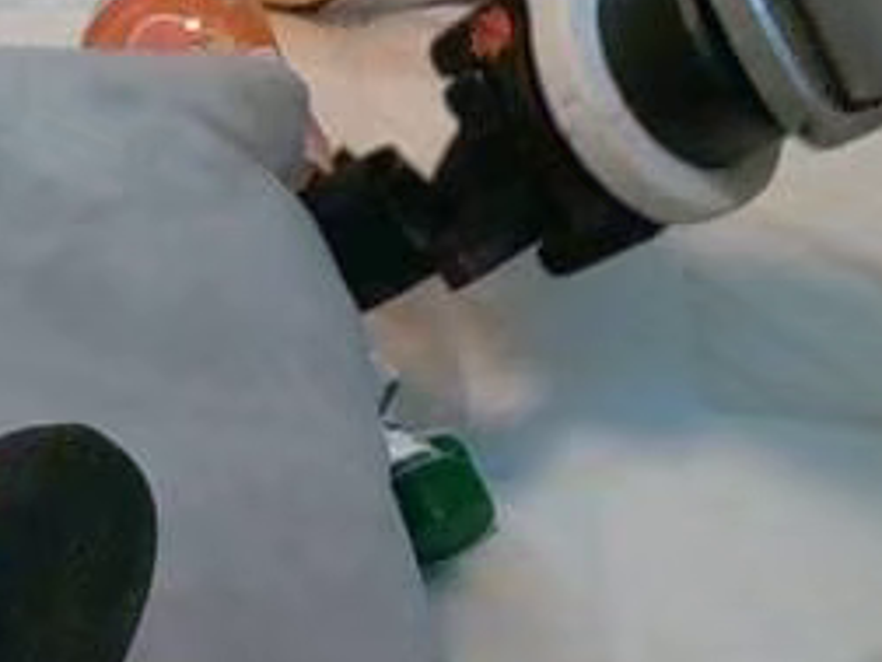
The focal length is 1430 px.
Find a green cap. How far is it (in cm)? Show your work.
Position in the image: (446, 506)
Endpoints: (418, 454), (465, 548)
Apparent span = √((465 - 418)² + (548 - 454)²) = 105 px
Real span ≈ 2.6 cm
Distance from the camera = focal length × real span / apparent span = 1430 × 2.6 / 105 = 35.4 cm
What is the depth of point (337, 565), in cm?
22.8
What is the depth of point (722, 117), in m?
0.27
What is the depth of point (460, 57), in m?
0.30
